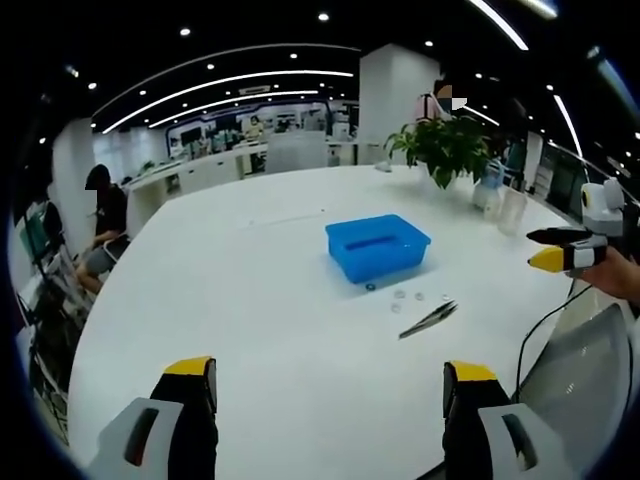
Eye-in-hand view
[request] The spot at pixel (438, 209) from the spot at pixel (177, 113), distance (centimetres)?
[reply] 553.1 cm
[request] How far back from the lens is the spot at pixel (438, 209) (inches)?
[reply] 24.2 in
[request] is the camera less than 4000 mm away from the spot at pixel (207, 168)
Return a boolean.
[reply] True
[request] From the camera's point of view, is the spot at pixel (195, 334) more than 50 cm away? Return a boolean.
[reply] False
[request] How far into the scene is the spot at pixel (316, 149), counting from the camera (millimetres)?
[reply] 1412 mm
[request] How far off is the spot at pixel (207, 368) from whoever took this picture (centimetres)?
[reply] 8.0 cm
